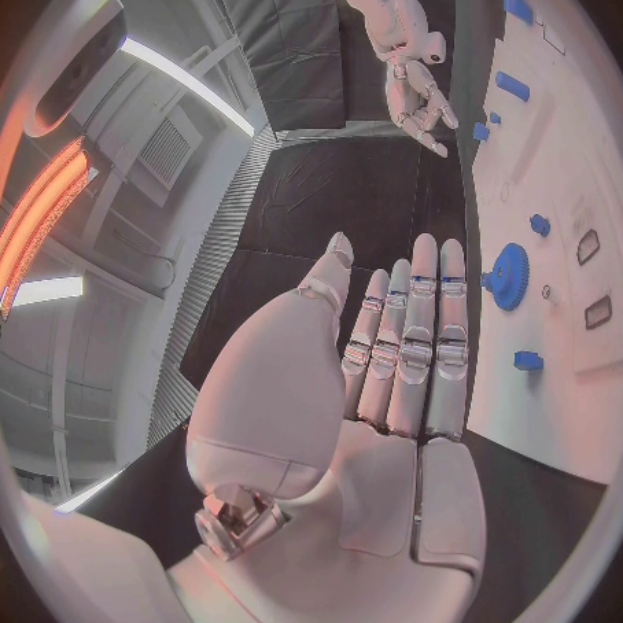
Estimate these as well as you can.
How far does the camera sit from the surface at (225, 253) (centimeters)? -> 122.7 cm
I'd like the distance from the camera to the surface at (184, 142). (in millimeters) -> 1514 mm
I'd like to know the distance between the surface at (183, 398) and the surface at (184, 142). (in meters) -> 2.160 m
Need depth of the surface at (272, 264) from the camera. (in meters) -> 0.969 m
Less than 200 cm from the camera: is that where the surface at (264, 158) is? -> yes
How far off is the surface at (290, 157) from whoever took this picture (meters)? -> 1.179 m
